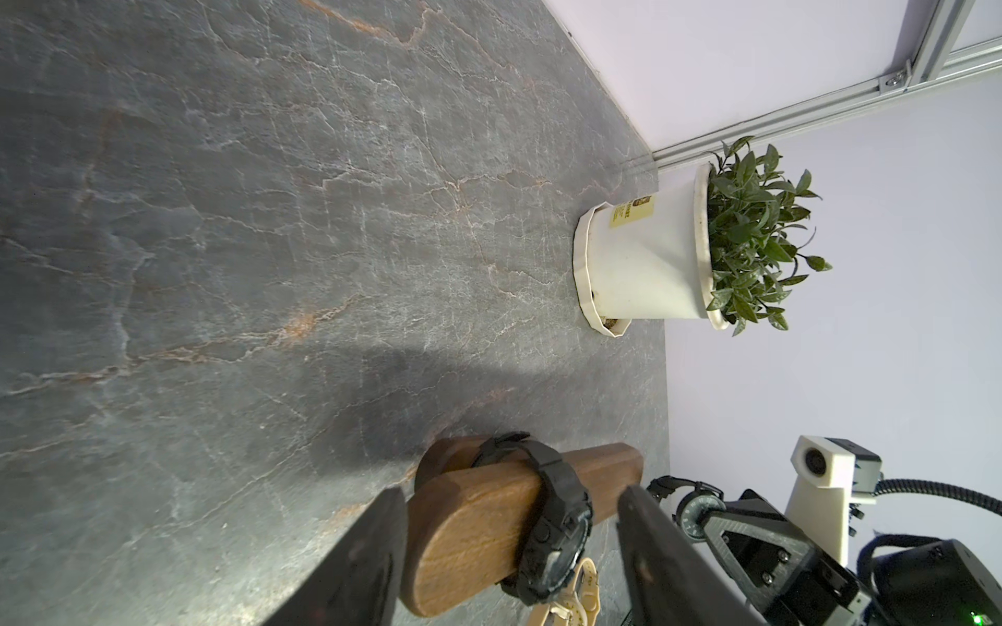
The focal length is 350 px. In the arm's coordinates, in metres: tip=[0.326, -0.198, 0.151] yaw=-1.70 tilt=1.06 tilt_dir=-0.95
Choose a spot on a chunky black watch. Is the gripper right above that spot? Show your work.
Chunky black watch: pixel (561, 529)
Going straight down, the gripper lands at: (292, 446)
Error right in the image ≈ 0.084 m
Error up in the image ≈ -0.036 m
Image right, in the arm's axes = (cos(yaw), sin(yaw)) = (cos(-1.70), sin(-1.70)) = (-0.129, -0.992)
Image up, in the arm's axes = (-sin(yaw), cos(yaw)) = (0.992, -0.129)
Move = error right × image right + error up × image up = 0.084 × (-0.129, -0.992) + (-0.036) × (0.992, -0.129) = (-0.047, -0.079) m
New position = tip + move = (0.326, -0.198) + (-0.047, -0.079) = (0.279, -0.277) m
Distance to move = √((-0.047)² + (-0.079)²) = 0.092 m
Lined up (within 0.02 m)? 0.092 ≥ 0.02, so no
